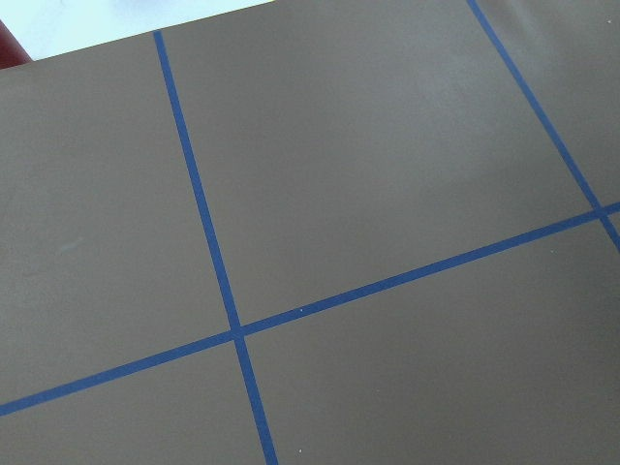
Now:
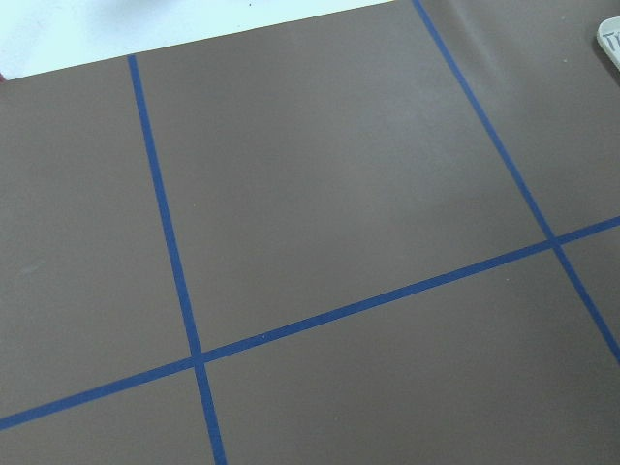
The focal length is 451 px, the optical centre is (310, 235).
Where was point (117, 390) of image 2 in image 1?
[159, 364]
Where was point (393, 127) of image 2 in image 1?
[429, 96]
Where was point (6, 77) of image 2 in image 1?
[32, 58]
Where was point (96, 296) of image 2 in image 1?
[134, 272]
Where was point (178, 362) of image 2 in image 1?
[217, 336]
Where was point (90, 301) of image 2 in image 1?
[129, 277]
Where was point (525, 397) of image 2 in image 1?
[572, 371]
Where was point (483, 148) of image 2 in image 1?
[524, 116]
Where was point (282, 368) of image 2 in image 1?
[321, 342]
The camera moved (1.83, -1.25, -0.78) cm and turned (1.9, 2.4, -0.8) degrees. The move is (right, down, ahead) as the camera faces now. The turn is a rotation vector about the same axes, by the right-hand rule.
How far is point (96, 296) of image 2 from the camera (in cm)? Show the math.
Same point in image 1: (134, 272)
Lens distortion: small
With the camera's turn undone = (134, 272) rotated by (-1.9, -2.4, 0.8) degrees = (111, 285)
Disparity in x = 111 − 96 = 15 px
Pixels from centre = 111 − 310 = -199 px
Depth = (focal length × move right − pixels from centre × move ahead) / disparity = (451 × 1.83 − (-199) × (-0.78)) / 15 = (825.33 − 155.22) / 15 = 670.11 / 15 = 44.7 cm
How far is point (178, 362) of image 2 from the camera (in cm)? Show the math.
Same point in image 1: (217, 336)
Lens distortion: small
With the camera's turn undone = (217, 336) rotated by (-1.9, -2.4, 0.8) degrees = (195, 351)
Disparity in x = 195 − 178 = 17 px
Pixels from centre = 195 − 310 = -115 px
Depth = (focal length × move right − pixels from centre × move ahead) / disparity = (451 × 1.83 − (-115) × (-0.78)) / 17 = (825.33 − 89.7) / 17 = 735.63 / 17 = 43.3 cm
